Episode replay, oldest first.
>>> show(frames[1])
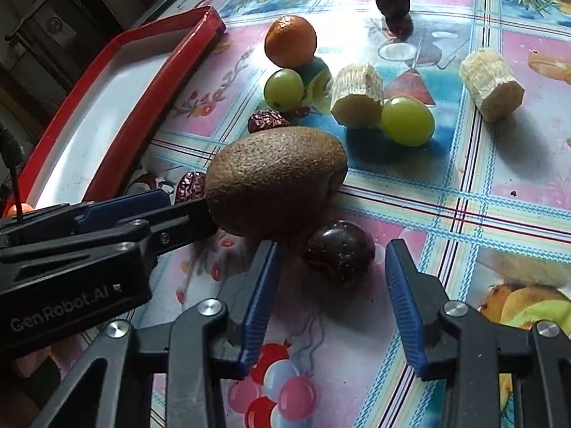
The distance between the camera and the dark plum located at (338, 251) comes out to 0.114 m.
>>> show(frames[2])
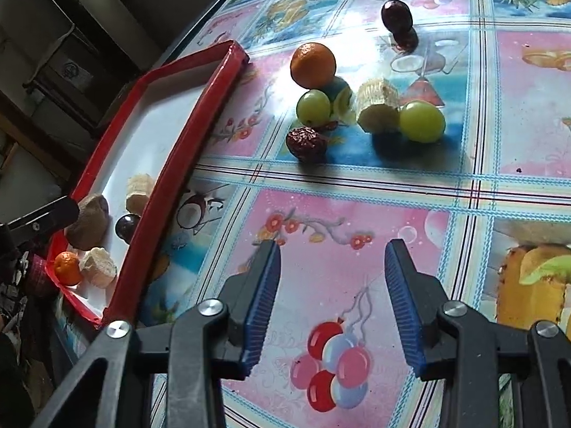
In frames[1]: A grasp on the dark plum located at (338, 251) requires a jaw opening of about 0.024 m.
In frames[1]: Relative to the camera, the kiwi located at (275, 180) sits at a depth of 0.119 m.
